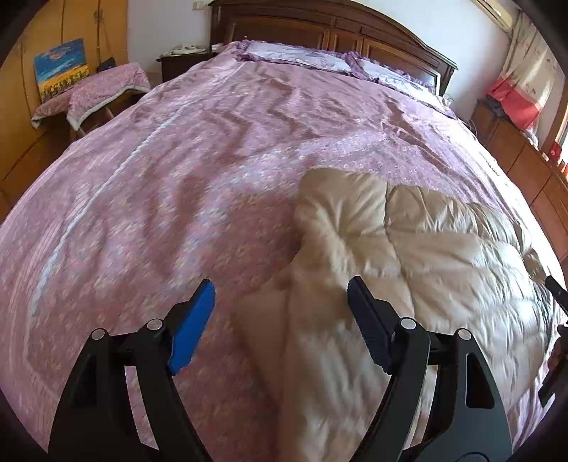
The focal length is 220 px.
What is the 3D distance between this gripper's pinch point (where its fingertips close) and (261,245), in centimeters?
7.5

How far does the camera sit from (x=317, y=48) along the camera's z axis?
44.75 inches

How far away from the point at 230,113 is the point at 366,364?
0.48 m

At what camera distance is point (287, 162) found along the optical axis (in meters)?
0.28

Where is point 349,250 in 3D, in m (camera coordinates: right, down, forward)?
(0.048, 0.016, 0.146)

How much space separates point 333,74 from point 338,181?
0.99m

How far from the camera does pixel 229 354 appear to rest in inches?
5.29

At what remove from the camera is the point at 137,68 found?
871 millimetres

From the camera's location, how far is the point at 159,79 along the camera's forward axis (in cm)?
115.8

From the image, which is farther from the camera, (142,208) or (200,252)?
(142,208)

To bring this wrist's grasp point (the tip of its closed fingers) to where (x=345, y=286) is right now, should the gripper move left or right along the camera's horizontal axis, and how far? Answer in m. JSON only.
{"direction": "right", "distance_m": 0.039}

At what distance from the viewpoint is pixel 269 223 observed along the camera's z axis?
219 mm

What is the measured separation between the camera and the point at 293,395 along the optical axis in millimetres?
87

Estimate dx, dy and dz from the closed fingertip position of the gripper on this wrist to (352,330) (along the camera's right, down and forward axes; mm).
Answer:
(39, 21, -28)

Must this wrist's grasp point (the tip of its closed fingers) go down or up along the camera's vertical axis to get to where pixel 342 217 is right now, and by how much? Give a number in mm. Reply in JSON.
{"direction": "up", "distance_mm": 43}

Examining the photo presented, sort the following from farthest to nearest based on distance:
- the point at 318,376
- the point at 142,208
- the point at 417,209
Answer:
the point at 142,208 → the point at 417,209 → the point at 318,376

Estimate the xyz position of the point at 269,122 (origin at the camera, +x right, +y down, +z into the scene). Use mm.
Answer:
(-23, -209, 394)

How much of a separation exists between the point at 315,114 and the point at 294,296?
450 mm

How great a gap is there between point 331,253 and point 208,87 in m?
0.66

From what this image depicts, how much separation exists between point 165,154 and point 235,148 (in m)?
0.11

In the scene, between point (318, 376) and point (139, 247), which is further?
point (139, 247)

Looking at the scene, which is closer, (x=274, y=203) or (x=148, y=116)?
(x=274, y=203)

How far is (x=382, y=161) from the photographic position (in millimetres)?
340

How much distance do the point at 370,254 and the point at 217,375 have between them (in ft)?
0.46

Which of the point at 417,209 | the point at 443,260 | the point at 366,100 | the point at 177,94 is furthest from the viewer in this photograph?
the point at 366,100

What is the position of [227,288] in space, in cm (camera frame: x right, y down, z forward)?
(-4.4, 5.0, 16.9)

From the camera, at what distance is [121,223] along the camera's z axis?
0.619 feet
